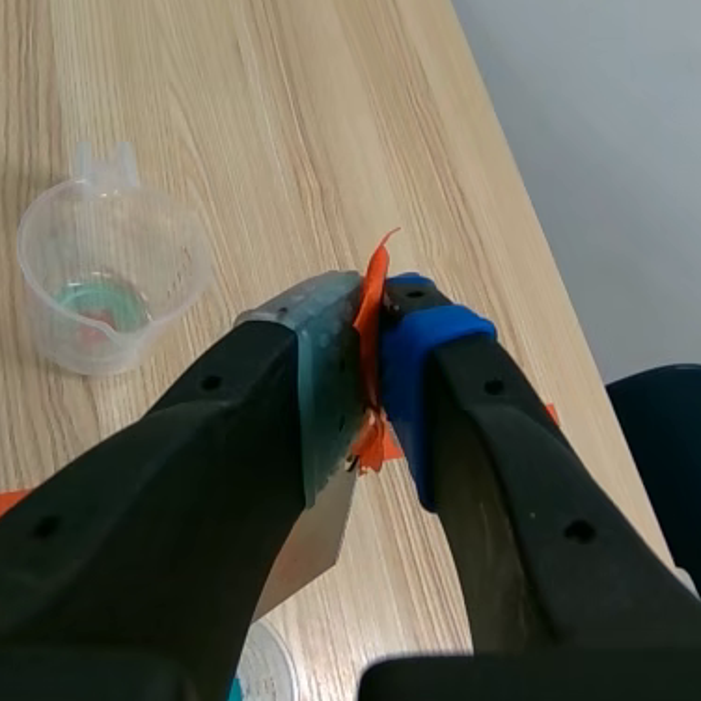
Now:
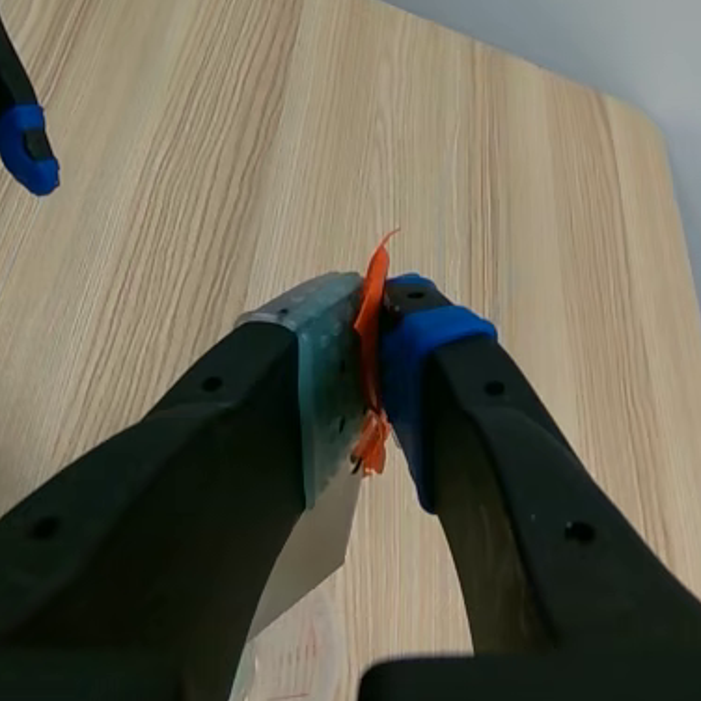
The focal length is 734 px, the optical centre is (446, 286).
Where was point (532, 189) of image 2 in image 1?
out of view
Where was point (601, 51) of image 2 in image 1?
out of view
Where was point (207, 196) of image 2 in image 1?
out of view
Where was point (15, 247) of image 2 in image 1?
out of view
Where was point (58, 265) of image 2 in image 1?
out of view
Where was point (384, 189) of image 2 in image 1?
out of view
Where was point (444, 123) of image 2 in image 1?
out of view
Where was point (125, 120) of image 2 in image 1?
out of view
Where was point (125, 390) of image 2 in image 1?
out of view
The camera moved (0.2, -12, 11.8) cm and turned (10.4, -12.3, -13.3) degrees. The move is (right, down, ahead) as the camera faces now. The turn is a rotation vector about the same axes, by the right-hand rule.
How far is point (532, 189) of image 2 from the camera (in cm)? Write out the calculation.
Match in image 1: out of view, so can't triangulate
Depth by eye ≈ 63.9 cm
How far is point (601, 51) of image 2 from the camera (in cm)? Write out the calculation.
Match in image 1: out of view, so can't triangulate
Depth by eye ≈ 77.0 cm
